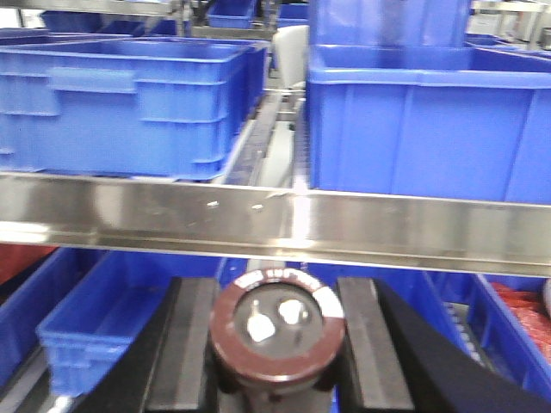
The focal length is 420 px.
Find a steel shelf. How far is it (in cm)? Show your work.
Position in the image: (275, 225)
Edges: (273, 255), (277, 188)
Size in the image = √((277 - 273)² + (255 - 188)²) = 67 px
True size ≈ 9.0 cm
Distance = focal length · true size / size in the image = 420 · 9.0 / 67 = 56.4 cm
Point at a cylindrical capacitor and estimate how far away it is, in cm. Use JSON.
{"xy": [277, 330], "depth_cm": 9.1}
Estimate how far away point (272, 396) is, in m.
0.086
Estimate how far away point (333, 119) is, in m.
0.505
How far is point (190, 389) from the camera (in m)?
0.073
